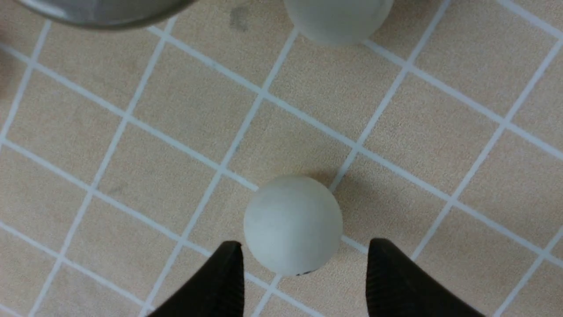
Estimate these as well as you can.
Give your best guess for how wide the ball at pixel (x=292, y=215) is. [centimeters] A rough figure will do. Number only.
4

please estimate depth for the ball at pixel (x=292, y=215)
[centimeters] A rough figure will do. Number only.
15

